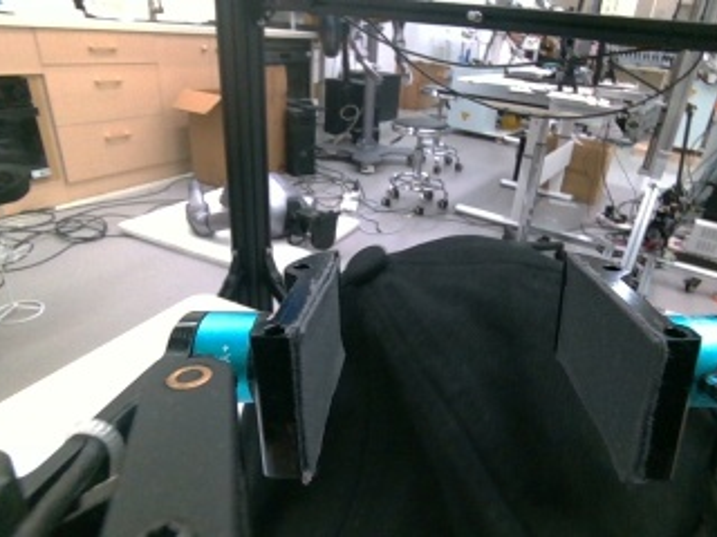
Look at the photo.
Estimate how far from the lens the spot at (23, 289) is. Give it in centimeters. 187.3
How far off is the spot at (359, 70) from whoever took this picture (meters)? 3.960
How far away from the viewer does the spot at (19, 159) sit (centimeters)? 244.3
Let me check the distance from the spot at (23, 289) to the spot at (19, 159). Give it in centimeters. 90.7
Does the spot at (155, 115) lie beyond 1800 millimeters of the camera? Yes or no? yes
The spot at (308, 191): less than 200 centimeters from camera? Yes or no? no
